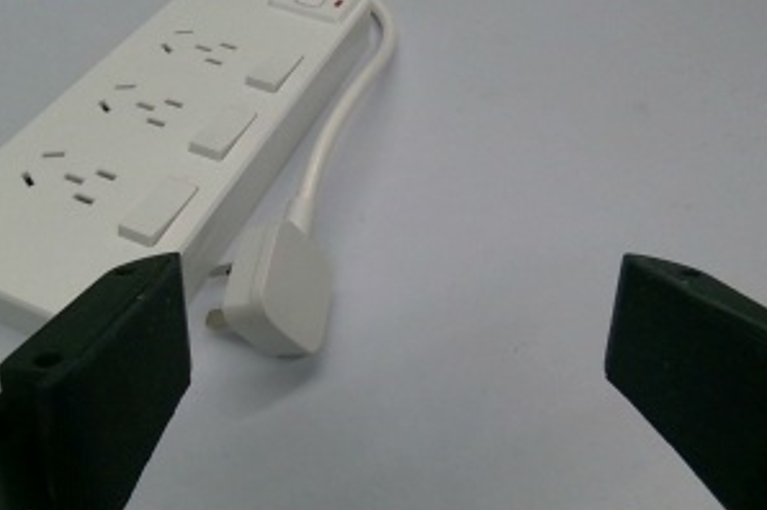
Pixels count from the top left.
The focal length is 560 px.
the switch near <153, 215> z distance from camera (centimetres) = 19
the plug measured width (centimetres) = 4
straight-line distance the power strip near <132, 176> to the switch near <153, 215> (centimetres) = 2
